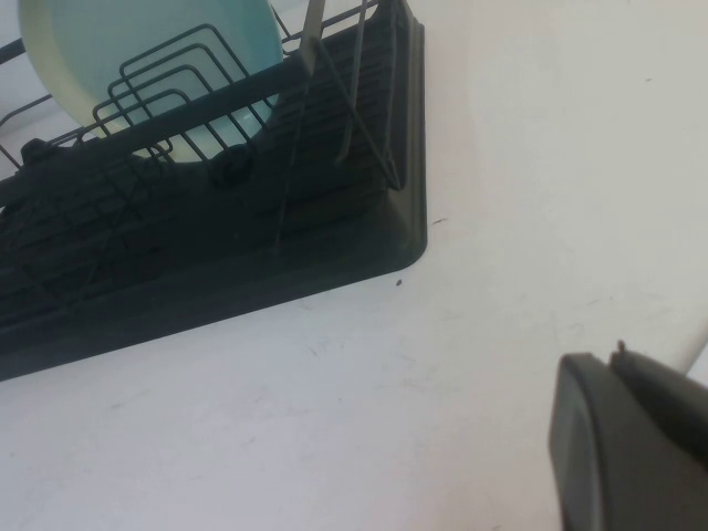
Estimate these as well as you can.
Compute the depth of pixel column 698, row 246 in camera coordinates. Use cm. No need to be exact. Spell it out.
Twenty-nine centimetres
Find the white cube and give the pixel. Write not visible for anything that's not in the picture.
not visible
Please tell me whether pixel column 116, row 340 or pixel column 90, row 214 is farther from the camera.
Pixel column 90, row 214
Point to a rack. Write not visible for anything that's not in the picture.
column 222, row 245
